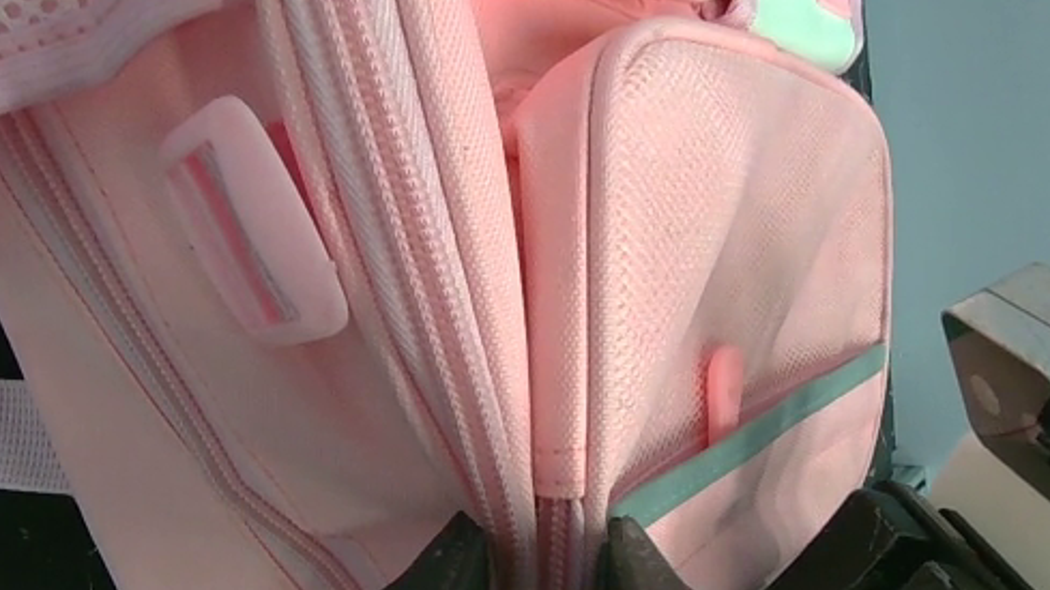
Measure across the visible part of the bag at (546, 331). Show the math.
Real size ≈ 22.4 cm
Edge pixels: (7, 331), (887, 331)
Size in the image = 887 − 7 = 880 px
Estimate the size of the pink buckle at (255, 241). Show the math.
Real size ≈ 3.5 cm
Edge pixels: (193, 115), (306, 342)
Size in the image = √((306 − 193)² + (342 − 115)²) = 254 px
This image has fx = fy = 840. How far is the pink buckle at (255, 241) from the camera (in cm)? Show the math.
Depth = focal length × real size / size in the image = 840 × 3.5 / 254 = 11.6 cm
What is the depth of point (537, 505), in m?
0.13
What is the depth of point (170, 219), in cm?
13.2
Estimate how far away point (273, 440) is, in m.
0.15
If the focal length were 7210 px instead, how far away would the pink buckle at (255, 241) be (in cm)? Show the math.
Depth = focal length × real size / size in the image = 7210 × 3.5 / 254 = 99.4 cm
